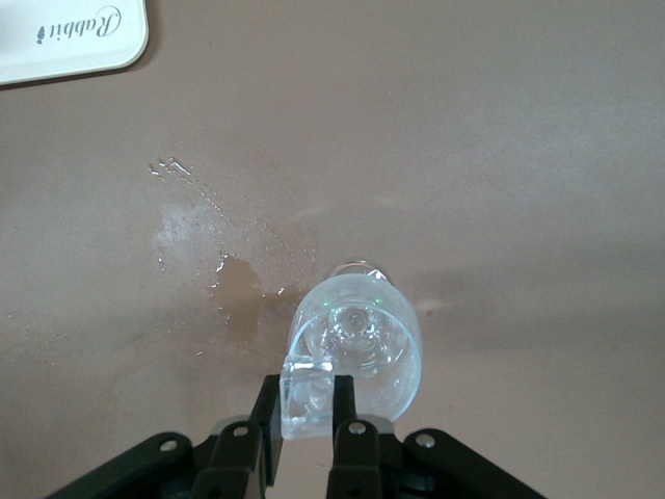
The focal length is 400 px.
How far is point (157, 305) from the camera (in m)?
0.40
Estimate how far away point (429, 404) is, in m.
0.39
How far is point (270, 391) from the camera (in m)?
0.14
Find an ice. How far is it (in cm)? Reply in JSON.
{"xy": [308, 376], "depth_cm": 15.7}
